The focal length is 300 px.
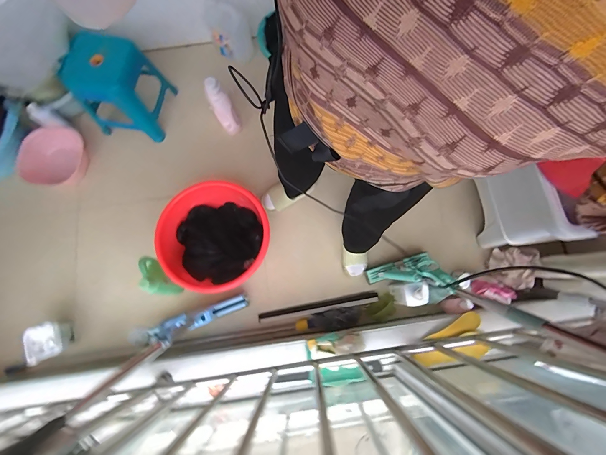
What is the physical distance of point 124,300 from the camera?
1217 mm

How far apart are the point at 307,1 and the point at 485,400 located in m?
1.116

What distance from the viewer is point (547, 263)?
1045 mm

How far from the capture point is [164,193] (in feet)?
4.485

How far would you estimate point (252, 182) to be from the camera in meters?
1.262

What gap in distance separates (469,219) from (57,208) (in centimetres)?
178.8

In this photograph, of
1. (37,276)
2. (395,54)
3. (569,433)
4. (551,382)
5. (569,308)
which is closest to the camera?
(395,54)

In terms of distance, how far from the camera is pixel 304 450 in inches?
39.26

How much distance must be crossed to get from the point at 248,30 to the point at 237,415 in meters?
1.518

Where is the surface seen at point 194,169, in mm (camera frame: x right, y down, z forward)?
(-480, -255, 1328)

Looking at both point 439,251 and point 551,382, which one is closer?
point 551,382

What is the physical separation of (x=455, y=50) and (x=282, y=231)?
1096mm

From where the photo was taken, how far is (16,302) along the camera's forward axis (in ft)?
4.239

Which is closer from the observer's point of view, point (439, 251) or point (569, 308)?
point (569, 308)

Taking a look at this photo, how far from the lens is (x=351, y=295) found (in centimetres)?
118.9

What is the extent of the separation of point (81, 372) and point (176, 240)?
57.9 centimetres

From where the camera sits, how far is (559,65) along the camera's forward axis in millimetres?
165

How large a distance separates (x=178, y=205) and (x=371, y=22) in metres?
1.023

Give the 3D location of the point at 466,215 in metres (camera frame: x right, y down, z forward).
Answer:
(0.662, -0.047, 1.213)

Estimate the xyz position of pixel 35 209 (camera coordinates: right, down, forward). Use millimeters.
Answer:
(-1177, -78, 1317)

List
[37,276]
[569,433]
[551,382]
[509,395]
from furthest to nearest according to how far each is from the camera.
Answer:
[37,276] > [509,395] > [551,382] > [569,433]

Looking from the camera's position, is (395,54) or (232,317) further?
(232,317)

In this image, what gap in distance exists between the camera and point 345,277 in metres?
1.219
